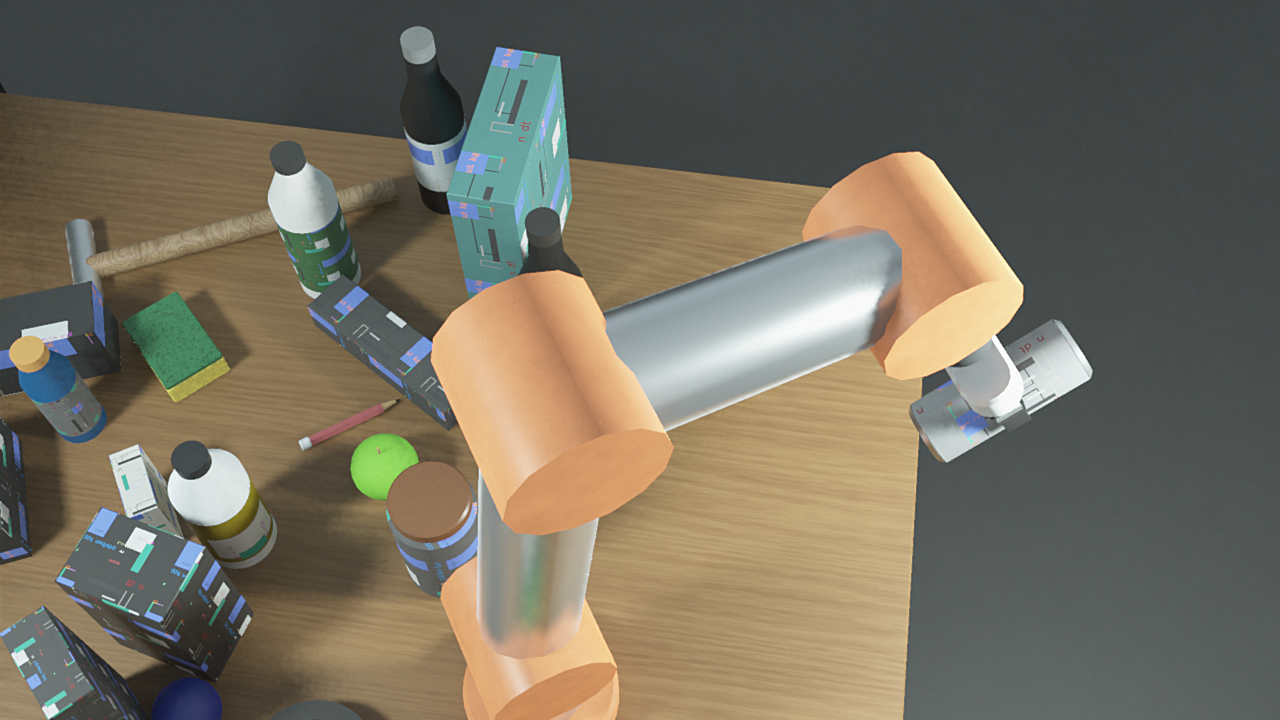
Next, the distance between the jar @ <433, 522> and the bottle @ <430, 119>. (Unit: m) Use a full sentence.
The distance separating the jar @ <433, 522> and the bottle @ <430, 119> is roughly 0.41 meters.
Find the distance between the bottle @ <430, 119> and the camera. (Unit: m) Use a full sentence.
Measured from the camera, the bottle @ <430, 119> is 1.32 meters away.
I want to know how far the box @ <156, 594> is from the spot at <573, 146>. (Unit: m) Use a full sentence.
Measured in 3D, the distance from the box @ <156, 594> to the spot at <573, 146> is 1.39 meters.
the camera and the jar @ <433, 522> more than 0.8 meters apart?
yes
